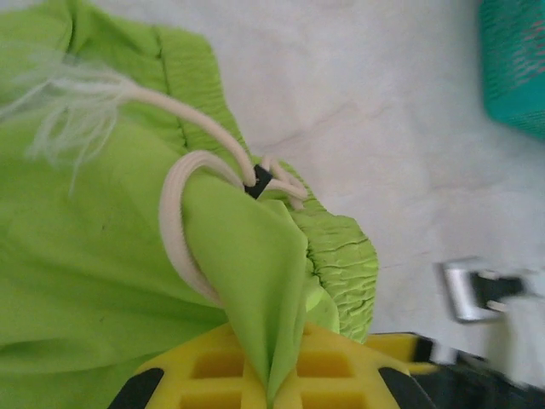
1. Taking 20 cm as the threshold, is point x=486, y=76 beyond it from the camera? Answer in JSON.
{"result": true}
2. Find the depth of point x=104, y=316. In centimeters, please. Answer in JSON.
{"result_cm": 16.3}
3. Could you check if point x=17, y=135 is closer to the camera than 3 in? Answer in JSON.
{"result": false}
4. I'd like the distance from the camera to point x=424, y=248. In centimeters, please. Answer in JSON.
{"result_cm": 37.6}
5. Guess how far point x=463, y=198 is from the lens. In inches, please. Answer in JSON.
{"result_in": 16.5}
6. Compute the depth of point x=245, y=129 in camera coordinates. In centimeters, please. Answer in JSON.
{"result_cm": 30.7}
